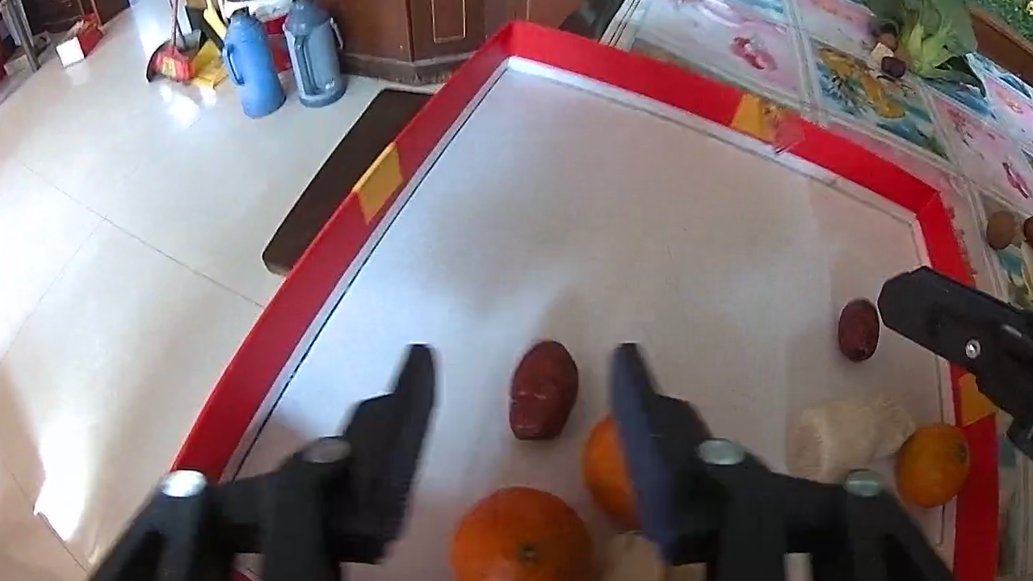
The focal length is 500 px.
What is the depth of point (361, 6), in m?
1.329
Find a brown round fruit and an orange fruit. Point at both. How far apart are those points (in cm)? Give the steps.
Brown round fruit: pixel (546, 381), depth ≈ 13.2 cm
Orange fruit: pixel (518, 552), depth ≈ 8.7 cm
Difference across the image ≈ 2.6 cm
Depth difference = 13.2 - 8.7 = 4.5 cm
Total distance = sqrt(difference across the image^2 + depth difference^2) = sqrt(2.6^2 + 4.5^2) = 5.2 cm
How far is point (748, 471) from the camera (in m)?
0.069
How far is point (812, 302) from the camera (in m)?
0.175
